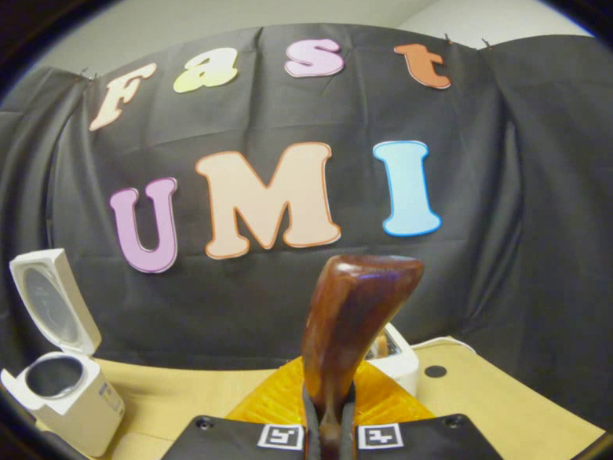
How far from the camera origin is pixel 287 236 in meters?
0.29

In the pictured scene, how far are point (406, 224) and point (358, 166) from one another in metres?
0.10

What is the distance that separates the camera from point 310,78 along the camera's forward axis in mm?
295

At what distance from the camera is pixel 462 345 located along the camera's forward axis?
24.4 centimetres

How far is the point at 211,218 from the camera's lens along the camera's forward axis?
0.950ft

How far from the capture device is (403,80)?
0.981ft

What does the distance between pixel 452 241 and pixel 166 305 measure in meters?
0.40

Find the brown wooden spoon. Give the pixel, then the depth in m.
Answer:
(355, 317), 0.067 m

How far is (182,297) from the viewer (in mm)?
299

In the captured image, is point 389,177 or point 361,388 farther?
point 389,177

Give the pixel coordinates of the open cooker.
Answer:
(64,392)

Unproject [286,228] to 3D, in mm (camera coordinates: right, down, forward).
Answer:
(-23, -2, 290)

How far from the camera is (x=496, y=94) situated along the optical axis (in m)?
0.29

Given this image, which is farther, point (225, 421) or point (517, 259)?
point (517, 259)

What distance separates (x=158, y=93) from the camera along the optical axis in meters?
0.29

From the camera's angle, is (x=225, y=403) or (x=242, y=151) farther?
(x=242, y=151)

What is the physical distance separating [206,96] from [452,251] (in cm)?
41.6

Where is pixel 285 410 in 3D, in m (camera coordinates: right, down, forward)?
(-0.011, 0.078, 0.073)

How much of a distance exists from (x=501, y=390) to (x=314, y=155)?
365 mm
